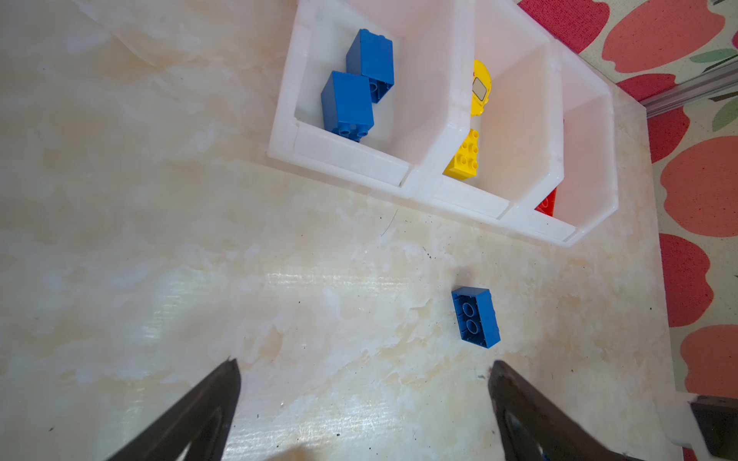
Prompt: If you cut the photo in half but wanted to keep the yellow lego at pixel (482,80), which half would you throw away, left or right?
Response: left

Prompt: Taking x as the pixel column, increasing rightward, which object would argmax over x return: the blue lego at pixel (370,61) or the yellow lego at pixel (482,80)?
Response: the yellow lego

